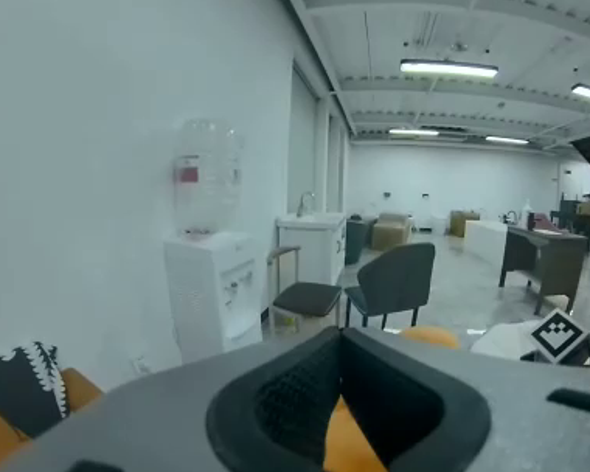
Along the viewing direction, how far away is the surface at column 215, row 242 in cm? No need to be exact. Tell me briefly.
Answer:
Around 89 cm.
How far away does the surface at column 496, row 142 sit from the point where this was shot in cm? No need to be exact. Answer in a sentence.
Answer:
It's 344 cm away.
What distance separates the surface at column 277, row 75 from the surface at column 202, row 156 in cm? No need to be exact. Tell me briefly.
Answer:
Estimated: 130 cm.
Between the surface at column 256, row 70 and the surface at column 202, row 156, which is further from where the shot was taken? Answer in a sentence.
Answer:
The surface at column 256, row 70 is further away.
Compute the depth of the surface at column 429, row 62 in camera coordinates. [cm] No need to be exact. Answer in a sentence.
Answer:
It's 184 cm away.
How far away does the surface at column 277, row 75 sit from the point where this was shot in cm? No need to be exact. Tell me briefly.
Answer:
Around 165 cm.
